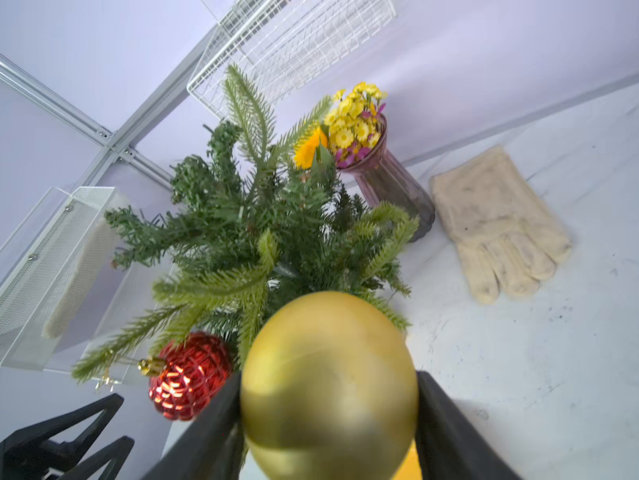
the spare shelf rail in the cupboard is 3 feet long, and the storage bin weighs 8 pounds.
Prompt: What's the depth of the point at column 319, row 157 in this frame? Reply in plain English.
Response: The point at column 319, row 157 sits about 0.329 m away.

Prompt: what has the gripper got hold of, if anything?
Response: it's holding a gold ball ornament between its fingers.

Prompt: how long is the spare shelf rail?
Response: 3 feet

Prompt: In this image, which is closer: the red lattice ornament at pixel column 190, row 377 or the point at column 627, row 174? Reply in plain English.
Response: Should be the red lattice ornament at pixel column 190, row 377.

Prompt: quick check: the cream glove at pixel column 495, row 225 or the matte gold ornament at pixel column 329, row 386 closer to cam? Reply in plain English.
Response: Should be the matte gold ornament.

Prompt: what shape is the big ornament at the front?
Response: it's round, like a ball.

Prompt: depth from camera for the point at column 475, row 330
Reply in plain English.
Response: It's about 0.372 m away.

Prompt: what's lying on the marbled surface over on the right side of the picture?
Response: that's a cream work glove.

